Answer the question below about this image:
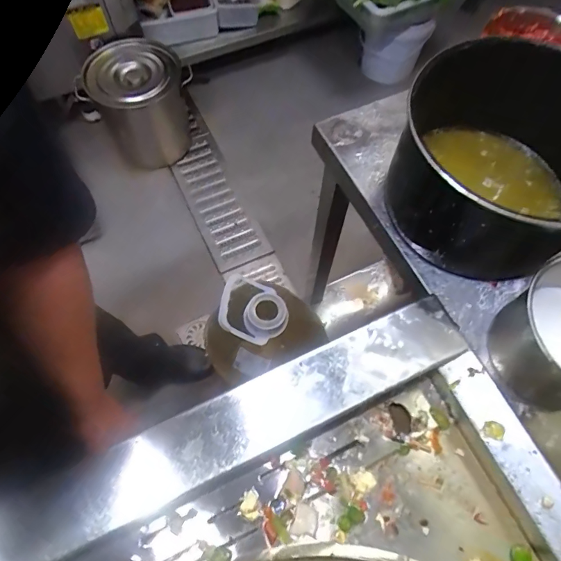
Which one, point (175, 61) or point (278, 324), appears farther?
point (175, 61)

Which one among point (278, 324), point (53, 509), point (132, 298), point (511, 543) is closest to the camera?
point (53, 509)

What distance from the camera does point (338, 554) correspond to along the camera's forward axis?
39.1cm

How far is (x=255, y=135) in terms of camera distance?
5.689 feet

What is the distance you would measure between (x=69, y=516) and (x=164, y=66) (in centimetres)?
126.9

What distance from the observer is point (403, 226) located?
50.5 centimetres

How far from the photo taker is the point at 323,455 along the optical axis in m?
0.432

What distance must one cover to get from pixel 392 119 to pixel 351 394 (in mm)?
410

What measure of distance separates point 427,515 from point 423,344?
0.170 m

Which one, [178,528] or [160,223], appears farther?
[160,223]

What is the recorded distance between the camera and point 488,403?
1.350ft

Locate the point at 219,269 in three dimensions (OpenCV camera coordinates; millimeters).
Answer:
(-207, -39, 1378)

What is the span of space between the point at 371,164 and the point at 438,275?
181 mm

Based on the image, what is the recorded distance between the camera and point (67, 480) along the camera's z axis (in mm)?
369

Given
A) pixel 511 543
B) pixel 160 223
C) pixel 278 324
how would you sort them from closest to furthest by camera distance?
pixel 511 543 → pixel 278 324 → pixel 160 223

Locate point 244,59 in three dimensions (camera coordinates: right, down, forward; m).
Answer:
(-0.150, -0.907, 1.659)

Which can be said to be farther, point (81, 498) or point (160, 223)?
point (160, 223)

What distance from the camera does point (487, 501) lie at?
1.360ft

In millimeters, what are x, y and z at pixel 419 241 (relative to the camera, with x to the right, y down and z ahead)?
(169, -48, 492)

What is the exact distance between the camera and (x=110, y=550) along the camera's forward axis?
39.2cm

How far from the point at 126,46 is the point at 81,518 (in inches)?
52.01

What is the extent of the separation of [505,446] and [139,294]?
1.081 m

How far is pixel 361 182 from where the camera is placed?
54.5 cm
